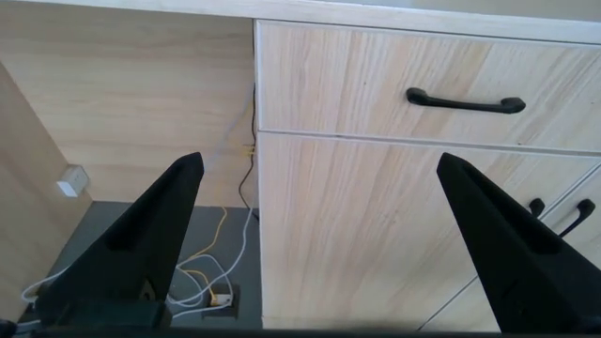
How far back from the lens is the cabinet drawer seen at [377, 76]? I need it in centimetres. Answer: ~28 centimetres.
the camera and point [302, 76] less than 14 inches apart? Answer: Yes.
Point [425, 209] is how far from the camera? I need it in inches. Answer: ~17 inches.
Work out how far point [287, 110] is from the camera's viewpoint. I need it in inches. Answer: ~12 inches.
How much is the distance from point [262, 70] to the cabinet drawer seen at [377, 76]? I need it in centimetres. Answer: ~10 centimetres.
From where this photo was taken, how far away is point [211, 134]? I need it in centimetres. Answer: ~104 centimetres.
